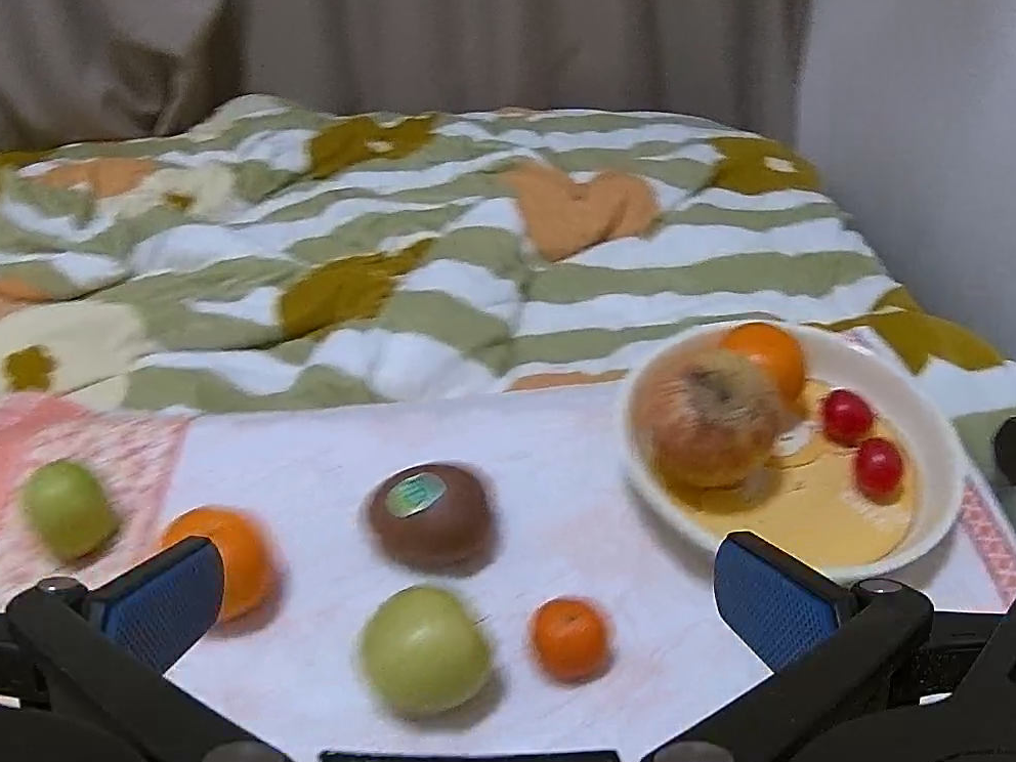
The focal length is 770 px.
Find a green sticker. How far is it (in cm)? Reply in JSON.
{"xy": [417, 495], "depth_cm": 35.2}
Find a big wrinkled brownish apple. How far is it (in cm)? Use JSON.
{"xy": [716, 424], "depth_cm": 35.1}
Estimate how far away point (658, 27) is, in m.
1.420
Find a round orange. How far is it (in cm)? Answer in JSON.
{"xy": [769, 354], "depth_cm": 40.8}
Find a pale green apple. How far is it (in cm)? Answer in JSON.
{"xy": [426, 649], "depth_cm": 28.3}
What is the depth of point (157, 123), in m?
1.370
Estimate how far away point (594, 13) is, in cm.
137.0
